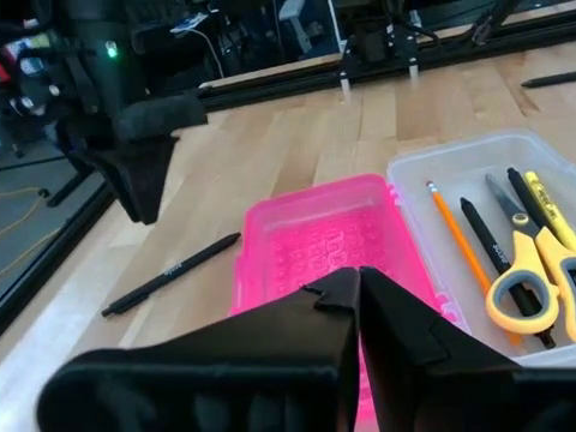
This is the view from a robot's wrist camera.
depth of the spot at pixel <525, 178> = 32.8cm
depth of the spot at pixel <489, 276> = 26.9cm
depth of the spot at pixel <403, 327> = 7.1cm
